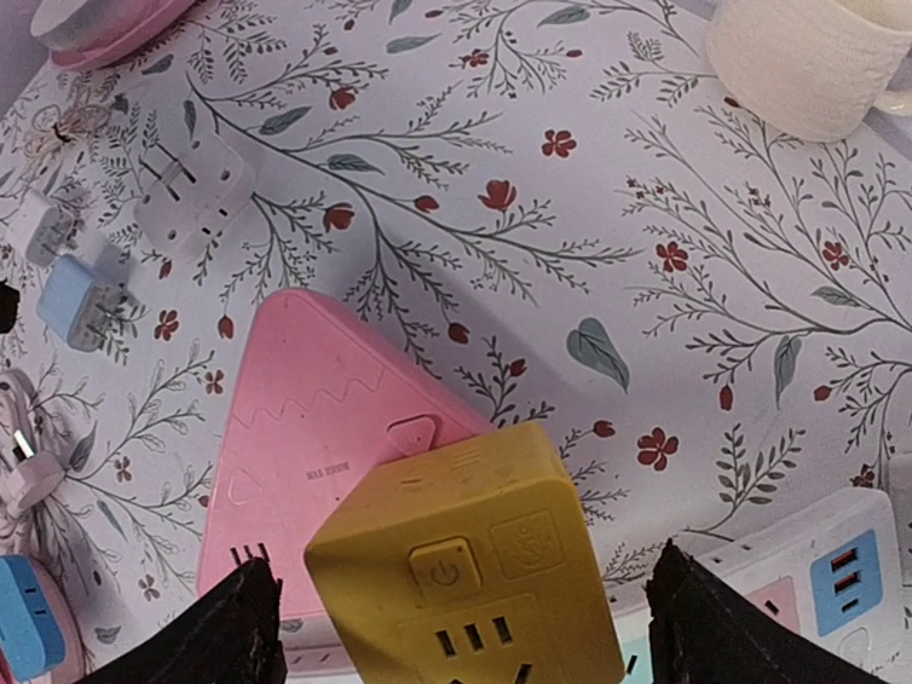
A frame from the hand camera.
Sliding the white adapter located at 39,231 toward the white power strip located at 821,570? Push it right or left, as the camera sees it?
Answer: right
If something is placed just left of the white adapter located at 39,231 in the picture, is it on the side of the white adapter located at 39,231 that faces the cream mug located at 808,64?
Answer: no
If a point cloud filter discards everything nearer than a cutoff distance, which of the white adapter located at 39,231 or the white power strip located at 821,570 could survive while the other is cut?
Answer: the white adapter
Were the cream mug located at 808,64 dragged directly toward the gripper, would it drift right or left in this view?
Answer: left
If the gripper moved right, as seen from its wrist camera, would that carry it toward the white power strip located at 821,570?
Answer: yes
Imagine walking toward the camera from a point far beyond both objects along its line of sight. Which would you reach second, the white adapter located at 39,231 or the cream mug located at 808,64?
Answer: the cream mug
